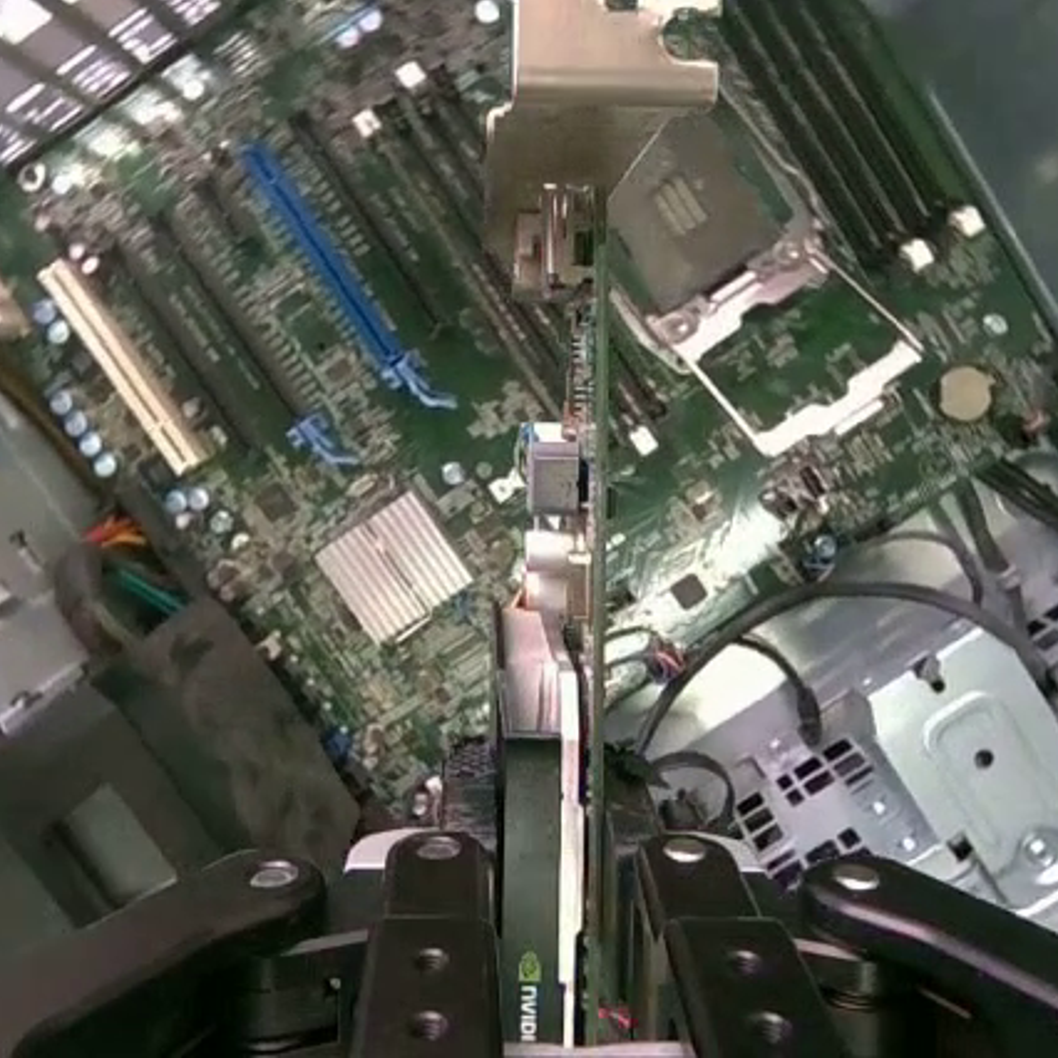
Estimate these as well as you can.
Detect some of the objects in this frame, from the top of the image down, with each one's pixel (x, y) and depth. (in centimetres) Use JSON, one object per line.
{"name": "black cable", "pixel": [987, 545], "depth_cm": 37.9}
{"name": "silver heatsink", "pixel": [396, 567], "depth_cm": 36.0}
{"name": "black cable", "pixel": [78, 577], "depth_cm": 30.1}
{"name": "black cable", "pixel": [736, 627], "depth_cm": 36.5}
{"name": "black cable", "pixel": [808, 706], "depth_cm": 37.9}
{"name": "black cable", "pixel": [723, 818], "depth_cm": 37.2}

